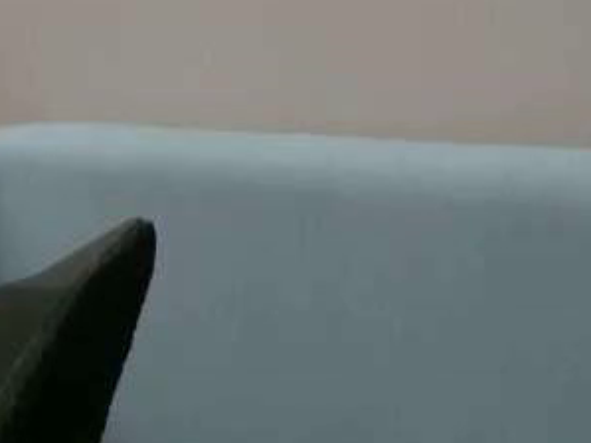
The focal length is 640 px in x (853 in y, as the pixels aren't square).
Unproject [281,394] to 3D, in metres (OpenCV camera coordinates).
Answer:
(-0.017, 0.176, 0.867)

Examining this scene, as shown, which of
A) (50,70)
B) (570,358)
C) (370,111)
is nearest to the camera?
(570,358)

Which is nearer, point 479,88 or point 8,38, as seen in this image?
point 479,88

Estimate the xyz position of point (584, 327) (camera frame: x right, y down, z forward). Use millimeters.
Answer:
(306, 84, 650)

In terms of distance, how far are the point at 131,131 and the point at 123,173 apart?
0.069 meters

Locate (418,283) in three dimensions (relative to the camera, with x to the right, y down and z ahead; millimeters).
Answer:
(146, 55, 744)

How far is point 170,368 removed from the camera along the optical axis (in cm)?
96.6

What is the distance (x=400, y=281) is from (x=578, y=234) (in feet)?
0.681

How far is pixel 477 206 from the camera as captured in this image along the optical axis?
69.8cm

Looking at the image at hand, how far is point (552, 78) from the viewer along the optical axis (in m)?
0.749

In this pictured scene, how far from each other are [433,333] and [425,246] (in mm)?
78

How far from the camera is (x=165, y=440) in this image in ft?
3.265

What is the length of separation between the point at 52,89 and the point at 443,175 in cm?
75.3

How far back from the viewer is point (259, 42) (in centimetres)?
94.8

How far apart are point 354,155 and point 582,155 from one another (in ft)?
0.874

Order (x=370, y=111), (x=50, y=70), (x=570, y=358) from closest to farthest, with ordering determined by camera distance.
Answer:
(x=570, y=358) → (x=370, y=111) → (x=50, y=70)

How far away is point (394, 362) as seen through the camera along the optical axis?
0.771 m

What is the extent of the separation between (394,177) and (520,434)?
265 mm

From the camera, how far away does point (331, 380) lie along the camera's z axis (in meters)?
0.822

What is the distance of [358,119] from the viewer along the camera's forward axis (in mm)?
888

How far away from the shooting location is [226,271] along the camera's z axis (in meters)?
0.890

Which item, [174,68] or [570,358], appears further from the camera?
[174,68]

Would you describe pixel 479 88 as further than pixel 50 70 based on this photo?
No
